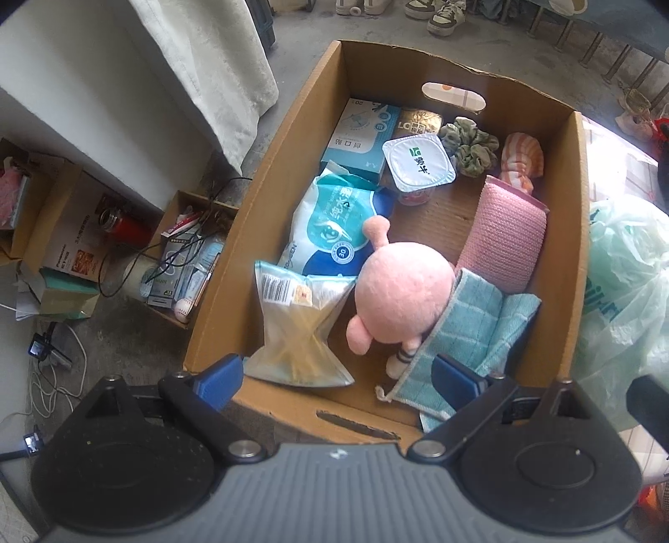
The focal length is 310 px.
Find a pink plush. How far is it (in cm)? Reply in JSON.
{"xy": [404, 288], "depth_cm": 25.5}
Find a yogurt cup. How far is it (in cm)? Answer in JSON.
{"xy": [418, 165], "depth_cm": 29.4}
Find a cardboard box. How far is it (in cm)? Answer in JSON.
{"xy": [268, 234], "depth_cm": 28.6}
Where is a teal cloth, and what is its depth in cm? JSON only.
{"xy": [473, 330], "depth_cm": 28.3}
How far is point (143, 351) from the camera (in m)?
0.783
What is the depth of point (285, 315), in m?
0.266
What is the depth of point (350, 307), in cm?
31.1
